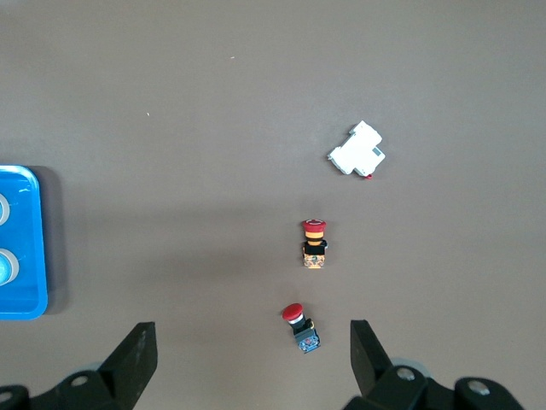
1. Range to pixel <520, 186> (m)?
0.545 metres.
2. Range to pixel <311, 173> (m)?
0.550 metres.
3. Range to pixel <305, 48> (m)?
0.525 metres.
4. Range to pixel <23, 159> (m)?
0.558 metres.
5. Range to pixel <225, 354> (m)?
0.596 metres.
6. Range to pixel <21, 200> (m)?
0.563 metres.
